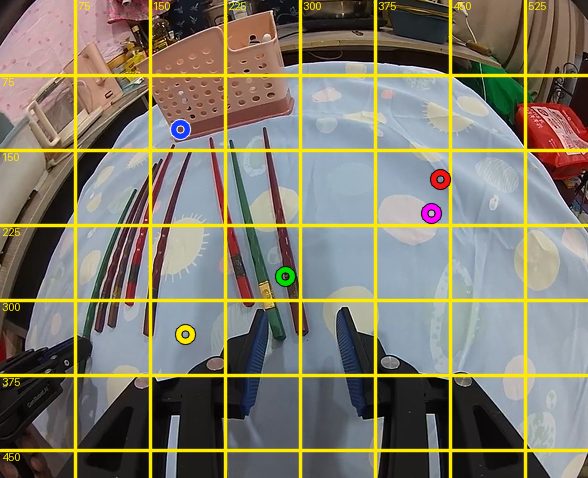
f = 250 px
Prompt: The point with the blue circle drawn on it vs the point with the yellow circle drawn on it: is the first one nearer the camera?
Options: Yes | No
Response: No

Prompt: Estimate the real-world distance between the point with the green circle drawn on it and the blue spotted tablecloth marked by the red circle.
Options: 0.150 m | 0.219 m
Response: 0.150 m

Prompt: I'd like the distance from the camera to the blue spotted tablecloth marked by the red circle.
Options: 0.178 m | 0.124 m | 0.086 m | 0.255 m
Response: 0.178 m

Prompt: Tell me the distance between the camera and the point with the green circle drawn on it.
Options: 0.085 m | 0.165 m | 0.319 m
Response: 0.165 m

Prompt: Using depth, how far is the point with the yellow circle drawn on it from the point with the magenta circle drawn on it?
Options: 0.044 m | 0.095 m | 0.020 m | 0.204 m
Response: 0.204 m

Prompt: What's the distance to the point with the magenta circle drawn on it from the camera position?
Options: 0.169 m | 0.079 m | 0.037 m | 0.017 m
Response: 0.169 m

